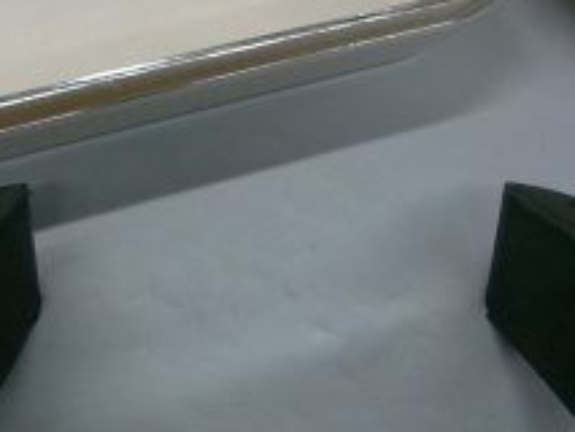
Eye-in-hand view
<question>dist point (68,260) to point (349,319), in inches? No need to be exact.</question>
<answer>~2 in</answer>
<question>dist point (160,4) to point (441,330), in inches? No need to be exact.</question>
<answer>~3 in</answer>
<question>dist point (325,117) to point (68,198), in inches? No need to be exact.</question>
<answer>~2 in</answer>
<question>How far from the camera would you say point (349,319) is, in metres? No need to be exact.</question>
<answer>~0.10 m</answer>
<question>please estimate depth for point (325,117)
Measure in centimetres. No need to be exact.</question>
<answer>~12 cm</answer>
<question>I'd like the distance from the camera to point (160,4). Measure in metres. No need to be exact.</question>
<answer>~0.12 m</answer>
